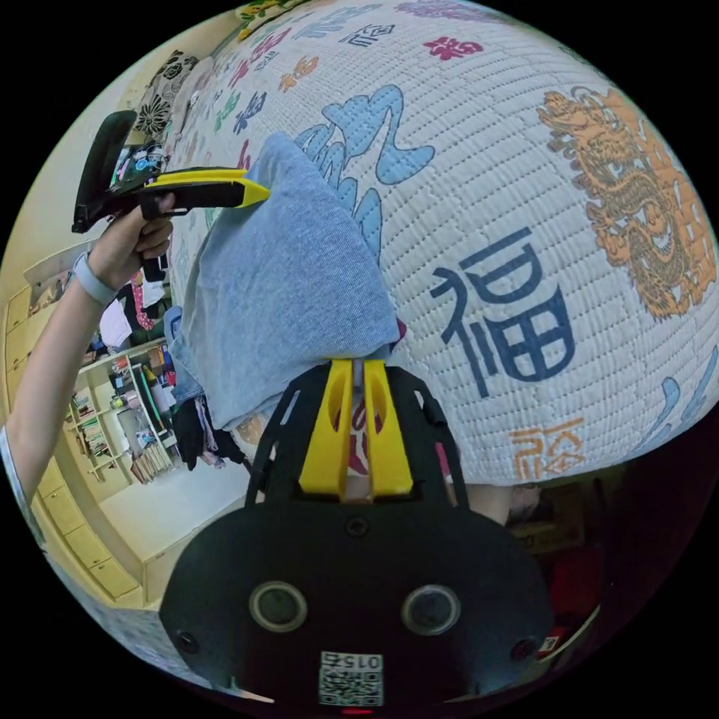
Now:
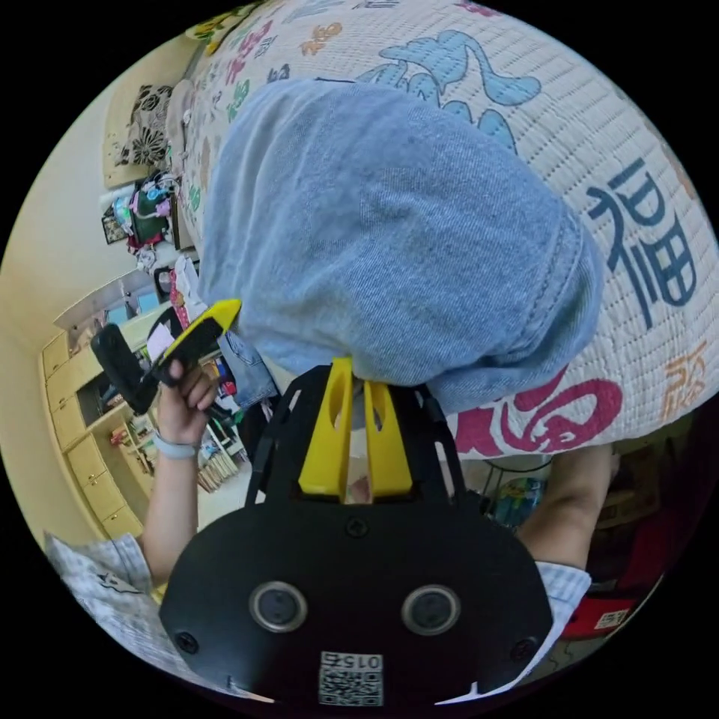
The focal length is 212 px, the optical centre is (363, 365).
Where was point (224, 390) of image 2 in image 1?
[166, 379]
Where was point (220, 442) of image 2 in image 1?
[157, 432]
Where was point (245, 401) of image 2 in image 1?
[180, 395]
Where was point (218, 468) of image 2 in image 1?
[152, 459]
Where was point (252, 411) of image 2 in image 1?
[187, 406]
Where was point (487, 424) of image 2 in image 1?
[354, 446]
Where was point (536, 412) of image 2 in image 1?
hidden
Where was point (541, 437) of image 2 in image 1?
hidden
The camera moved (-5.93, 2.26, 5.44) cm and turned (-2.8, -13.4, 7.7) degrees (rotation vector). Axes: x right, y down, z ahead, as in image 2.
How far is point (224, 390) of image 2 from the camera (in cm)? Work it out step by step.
Match in image 1: (166, 379)
Lens distortion: too large to triangulate
Depth by eye: about 220.1 cm
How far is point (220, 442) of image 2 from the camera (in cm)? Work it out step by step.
Match in image 1: (157, 432)
Lens distortion: too large to triangulate
Depth by eye: about 180.6 cm
